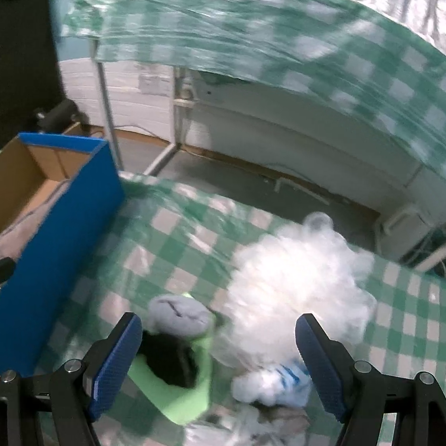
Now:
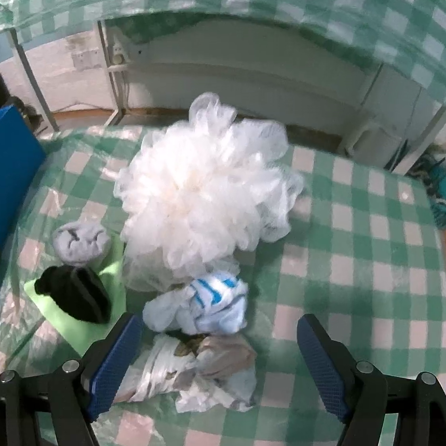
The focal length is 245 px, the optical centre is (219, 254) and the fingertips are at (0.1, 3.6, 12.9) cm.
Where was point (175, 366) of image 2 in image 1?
[258, 431]
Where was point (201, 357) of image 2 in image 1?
[276, 424]
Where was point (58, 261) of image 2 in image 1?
[152, 327]
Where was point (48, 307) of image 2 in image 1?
[136, 368]
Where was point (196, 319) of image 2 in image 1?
[277, 396]
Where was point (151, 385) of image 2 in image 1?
[236, 444]
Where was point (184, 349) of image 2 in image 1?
[263, 417]
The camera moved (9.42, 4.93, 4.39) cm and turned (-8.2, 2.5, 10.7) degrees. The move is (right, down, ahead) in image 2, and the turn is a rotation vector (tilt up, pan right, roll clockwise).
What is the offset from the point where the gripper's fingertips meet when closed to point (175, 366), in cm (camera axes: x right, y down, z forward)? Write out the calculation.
Match in image 1: (258, 431)
Lens distortion: too large to triangulate
Estimated depth ≈ 17.5 cm
Right of the camera ≈ -3.5 cm
Down from the camera ≈ 8.8 cm
From the fingertips = (right, down, depth) - fingertips = (-3.5, 8.8, 17.5) - (0.1, 3.6, 12.9) = (-3.6, 5.2, 4.6) cm
Would the fingertips close on that exact spot? no
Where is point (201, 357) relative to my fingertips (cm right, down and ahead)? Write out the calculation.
Match in image 1: (276, 424)
Lens distortion: too large to triangulate
Estimated depth ≈ 18.8 cm
Right of the camera ≈ -1.5 cm
Down from the camera ≈ 8.5 cm
From the fingertips = (right, down, depth) - fingertips = (-1.5, 8.5, 18.8) - (0.1, 3.6, 12.9) = (-1.6, 4.9, 5.9) cm
Would the fingertips close on that exact spot? no
